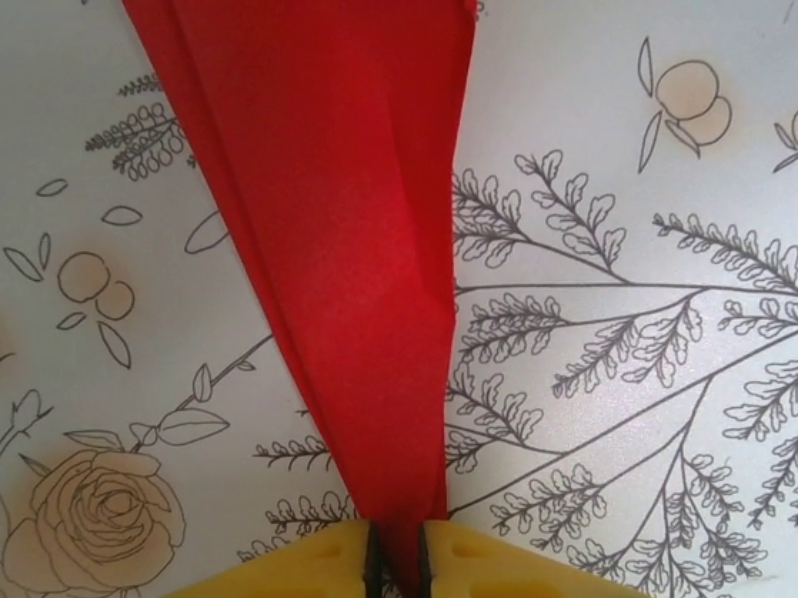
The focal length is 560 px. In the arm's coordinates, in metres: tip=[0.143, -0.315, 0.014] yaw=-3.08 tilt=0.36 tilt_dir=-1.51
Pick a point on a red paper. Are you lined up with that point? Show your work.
Red paper: pixel (317, 107)
Going straight down, the gripper lands at: (398, 546)
Offset right in the picture ≈ -0.012 m
Offset up in the picture ≈ 0.072 m
Picture right, in the arm's axes = (cos(yaw), sin(yaw)) = (cos(-3.08), sin(-3.08)) = (-0.998, -0.062)
Picture up, in the arm's axes = (-sin(yaw), cos(yaw)) = (0.062, -0.998)
Move = offset right * picture right + offset up * picture up = -0.012 * (-0.998, -0.062) + 0.072 * (0.062, -0.998) = (0.016, -0.071) m
New position = tip + move = (0.143, -0.315) + (0.016, -0.071) = (0.159, -0.386) m
Length of the move = sqrt(0.016^2 + (-0.071)^2) = 0.073 m
Lined up (within 0.02 m)? 0.073 >= 0.02, so no
